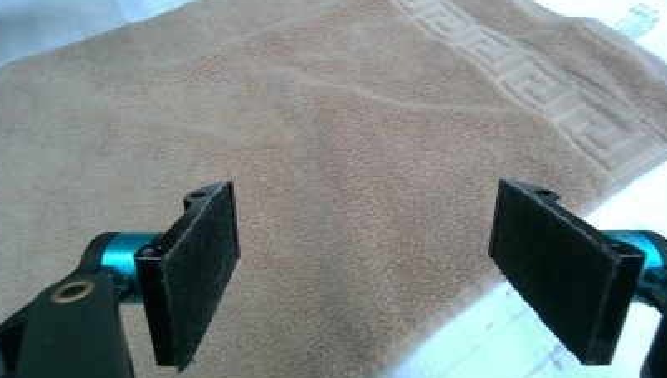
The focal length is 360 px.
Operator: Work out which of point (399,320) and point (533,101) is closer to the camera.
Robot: point (399,320)
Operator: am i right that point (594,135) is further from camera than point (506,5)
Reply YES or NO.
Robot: NO
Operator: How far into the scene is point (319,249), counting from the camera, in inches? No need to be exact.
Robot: 7
